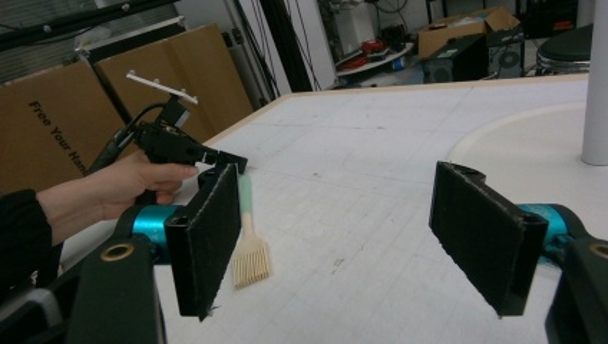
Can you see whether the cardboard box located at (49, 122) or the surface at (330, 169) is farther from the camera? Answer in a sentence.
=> I'd go with the cardboard box located at (49, 122).
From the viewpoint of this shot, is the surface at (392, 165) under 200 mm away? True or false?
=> False.
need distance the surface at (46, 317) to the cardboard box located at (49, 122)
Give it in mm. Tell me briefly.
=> Around 1924 mm.
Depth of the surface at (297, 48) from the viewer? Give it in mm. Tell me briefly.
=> About 1477 mm from the camera.
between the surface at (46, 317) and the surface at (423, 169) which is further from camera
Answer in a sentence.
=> It's the surface at (423, 169).
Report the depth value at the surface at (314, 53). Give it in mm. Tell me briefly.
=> Close to 2446 mm.
